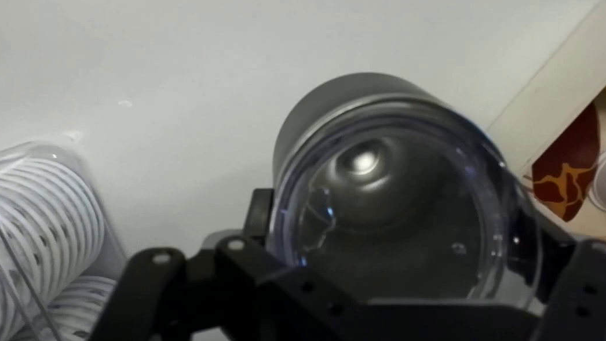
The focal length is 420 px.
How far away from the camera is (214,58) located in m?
0.274

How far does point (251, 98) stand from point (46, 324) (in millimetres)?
183

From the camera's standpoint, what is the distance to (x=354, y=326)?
8.0 centimetres

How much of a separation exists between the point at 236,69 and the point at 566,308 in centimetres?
23.3

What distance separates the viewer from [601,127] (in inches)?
11.47

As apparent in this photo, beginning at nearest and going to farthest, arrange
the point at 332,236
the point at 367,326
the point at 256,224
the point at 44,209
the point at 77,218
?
the point at 367,326 → the point at 256,224 → the point at 332,236 → the point at 44,209 → the point at 77,218

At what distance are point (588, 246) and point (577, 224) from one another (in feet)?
0.761

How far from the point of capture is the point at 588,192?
29.7 centimetres

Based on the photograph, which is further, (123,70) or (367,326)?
(123,70)

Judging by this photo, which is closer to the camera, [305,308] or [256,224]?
[305,308]

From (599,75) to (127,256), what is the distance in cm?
32.4

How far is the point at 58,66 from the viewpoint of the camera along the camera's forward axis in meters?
0.275

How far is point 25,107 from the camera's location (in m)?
0.283

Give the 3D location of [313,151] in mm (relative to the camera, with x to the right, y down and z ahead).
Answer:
(4, -7, 146)

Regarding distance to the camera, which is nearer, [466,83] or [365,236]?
[365,236]

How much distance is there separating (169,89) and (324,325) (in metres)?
0.235

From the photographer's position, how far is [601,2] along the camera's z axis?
266mm

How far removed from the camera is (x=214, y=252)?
0.116m

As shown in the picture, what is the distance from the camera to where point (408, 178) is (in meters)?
0.201

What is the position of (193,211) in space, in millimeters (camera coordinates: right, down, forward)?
(-79, 29, 306)

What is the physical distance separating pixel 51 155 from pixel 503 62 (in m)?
0.310

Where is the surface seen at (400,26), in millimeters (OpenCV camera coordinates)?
(62, -92, 270)

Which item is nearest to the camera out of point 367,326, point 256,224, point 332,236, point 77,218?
point 367,326
